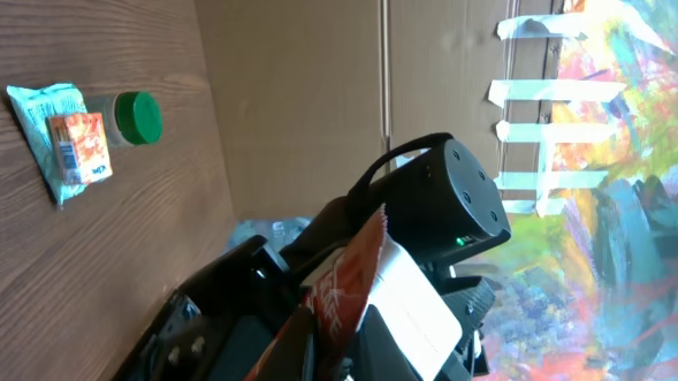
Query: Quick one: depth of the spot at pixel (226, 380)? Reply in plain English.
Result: Close to 13.5 cm.
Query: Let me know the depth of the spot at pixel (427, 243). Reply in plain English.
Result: 20.0 cm or so.
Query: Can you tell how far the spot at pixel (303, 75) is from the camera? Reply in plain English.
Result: Maybe 91.9 cm.
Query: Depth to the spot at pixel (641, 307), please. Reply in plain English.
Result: Somewhere near 118.6 cm.
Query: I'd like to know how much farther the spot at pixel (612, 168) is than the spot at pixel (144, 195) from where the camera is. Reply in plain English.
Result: The spot at pixel (612, 168) is farther by 44.2 cm.
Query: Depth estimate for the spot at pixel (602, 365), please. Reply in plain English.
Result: Around 126.2 cm.
